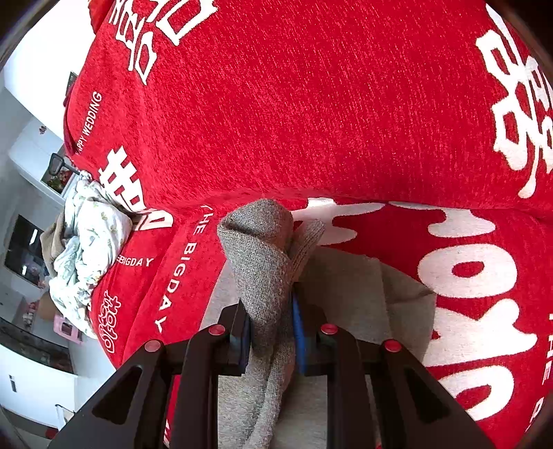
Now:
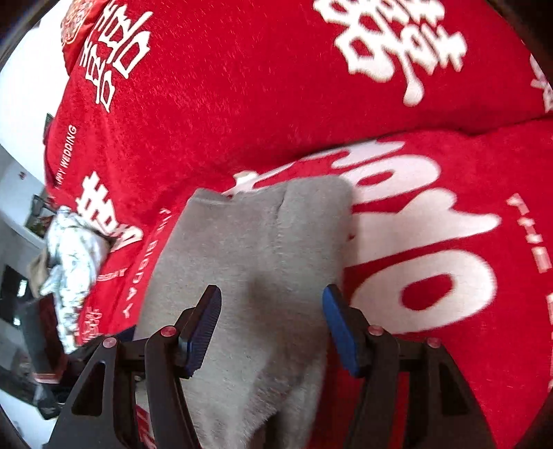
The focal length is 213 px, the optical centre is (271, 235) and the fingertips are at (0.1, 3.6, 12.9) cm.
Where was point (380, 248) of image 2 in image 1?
[455, 354]
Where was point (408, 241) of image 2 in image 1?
[475, 351]
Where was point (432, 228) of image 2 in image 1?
[494, 342]
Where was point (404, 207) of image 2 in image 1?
[483, 314]
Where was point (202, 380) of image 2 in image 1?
out of view
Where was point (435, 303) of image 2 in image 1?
[474, 406]
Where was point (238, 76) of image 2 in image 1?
[365, 93]
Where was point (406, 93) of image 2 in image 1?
[523, 188]
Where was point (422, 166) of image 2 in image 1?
[505, 265]
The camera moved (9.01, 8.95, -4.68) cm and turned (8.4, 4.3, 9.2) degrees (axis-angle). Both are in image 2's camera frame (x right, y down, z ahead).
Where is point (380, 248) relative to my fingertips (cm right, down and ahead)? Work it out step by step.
In image 1: (455, 354)
Lens distortion: too large to triangulate
Depth ≈ 16.2 cm
Right of the camera ≈ 9.1 cm
Down from the camera ≈ 1.1 cm
From the fingertips = (right, down, depth) - fingertips = (9.1, 1.1, 16.2) - (0.1, 3.6, 12.9) = (9.0, -2.5, 3.3) cm
Would the fingertips close on that exact spot? no
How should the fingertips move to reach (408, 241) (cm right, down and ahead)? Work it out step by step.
In image 1: (475, 351)
Lens distortion: too large to triangulate
Depth ≈ 15.1 cm
Right of the camera ≈ 11.4 cm
Down from the camera ≈ 0.5 cm
From the fingertips = (right, down, depth) - fingertips = (11.4, 0.5, 15.1) - (0.1, 3.6, 12.9) = (11.3, -3.1, 2.2) cm
Would the fingertips close on that exact spot? no
